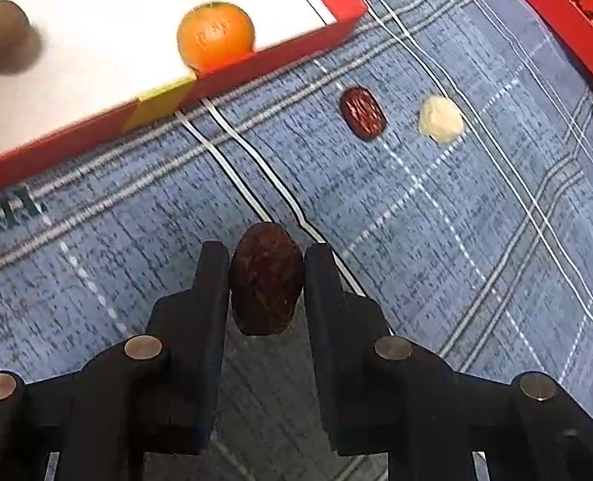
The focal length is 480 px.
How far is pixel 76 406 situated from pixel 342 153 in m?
0.18

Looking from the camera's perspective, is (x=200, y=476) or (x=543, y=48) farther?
(x=543, y=48)

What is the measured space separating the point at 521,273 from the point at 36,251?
249mm

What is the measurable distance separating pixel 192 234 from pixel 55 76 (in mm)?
81

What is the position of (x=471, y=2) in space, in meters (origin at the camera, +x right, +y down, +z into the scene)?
(0.148, -0.187, 0.337)

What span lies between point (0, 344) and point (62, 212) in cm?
5.2

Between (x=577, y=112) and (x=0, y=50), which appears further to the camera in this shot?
(x=577, y=112)

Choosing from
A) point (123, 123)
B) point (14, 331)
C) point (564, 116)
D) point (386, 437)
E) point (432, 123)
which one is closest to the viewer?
point (386, 437)

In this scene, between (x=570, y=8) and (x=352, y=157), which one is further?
(x=570, y=8)

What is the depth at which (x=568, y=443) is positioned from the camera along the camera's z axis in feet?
0.21

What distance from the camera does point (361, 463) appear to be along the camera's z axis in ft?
0.59

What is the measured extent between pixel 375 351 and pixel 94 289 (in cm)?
10.6

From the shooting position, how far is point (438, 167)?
9.91 inches

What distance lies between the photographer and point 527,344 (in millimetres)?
247

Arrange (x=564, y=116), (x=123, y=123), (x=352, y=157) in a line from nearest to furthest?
(x=123, y=123) < (x=352, y=157) < (x=564, y=116)

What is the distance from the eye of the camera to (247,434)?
0.16m

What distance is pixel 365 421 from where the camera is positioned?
7.5 centimetres

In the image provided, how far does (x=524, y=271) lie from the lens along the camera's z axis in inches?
10.39

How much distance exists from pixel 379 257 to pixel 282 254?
0.10m

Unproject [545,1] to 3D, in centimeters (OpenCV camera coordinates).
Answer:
(25.1, -21.9, 37.9)

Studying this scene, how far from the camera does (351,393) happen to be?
8.0 cm

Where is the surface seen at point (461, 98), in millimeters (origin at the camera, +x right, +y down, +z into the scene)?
(106, -87, 282)

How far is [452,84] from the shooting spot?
0.28 m
